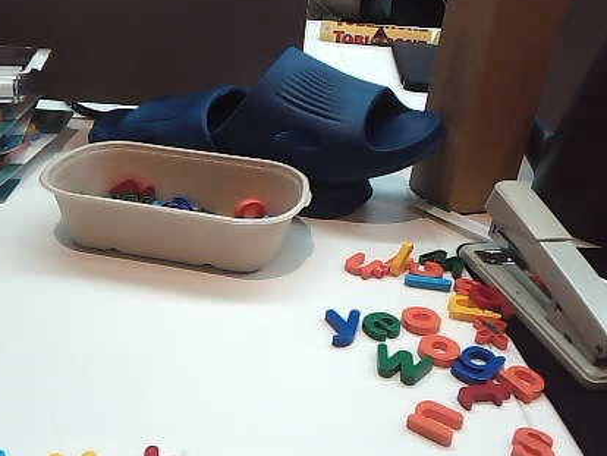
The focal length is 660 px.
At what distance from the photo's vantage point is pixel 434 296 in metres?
0.46

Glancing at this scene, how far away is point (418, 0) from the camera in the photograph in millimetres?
3126

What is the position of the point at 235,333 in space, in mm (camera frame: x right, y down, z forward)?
(-41, 64, 399)

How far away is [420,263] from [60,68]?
17.40 inches

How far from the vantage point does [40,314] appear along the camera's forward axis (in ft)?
1.30

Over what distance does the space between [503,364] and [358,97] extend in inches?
9.77

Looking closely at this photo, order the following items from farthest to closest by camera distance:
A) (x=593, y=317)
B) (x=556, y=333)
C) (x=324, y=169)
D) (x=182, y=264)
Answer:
1. (x=324, y=169)
2. (x=182, y=264)
3. (x=556, y=333)
4. (x=593, y=317)

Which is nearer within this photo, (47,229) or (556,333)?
(556,333)

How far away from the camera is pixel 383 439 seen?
33.2 centimetres

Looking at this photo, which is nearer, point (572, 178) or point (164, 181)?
point (164, 181)

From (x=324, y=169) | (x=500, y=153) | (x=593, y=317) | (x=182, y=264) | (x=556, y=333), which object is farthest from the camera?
(x=500, y=153)

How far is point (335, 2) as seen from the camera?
11.050 feet

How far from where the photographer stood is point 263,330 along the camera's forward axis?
40.4 cm

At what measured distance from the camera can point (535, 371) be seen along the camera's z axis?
0.40 m

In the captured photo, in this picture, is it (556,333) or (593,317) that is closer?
(593,317)

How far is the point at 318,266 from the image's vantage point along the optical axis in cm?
48.2

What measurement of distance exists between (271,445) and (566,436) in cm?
15.2

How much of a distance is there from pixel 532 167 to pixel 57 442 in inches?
19.04

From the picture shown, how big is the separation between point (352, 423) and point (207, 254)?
0.550 ft

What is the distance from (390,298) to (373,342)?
0.176 ft

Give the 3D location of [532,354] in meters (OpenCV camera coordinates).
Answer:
(0.137, 0.076, 0.408)

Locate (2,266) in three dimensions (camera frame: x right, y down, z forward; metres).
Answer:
(-0.205, 0.026, 0.444)

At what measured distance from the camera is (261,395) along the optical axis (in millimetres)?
351
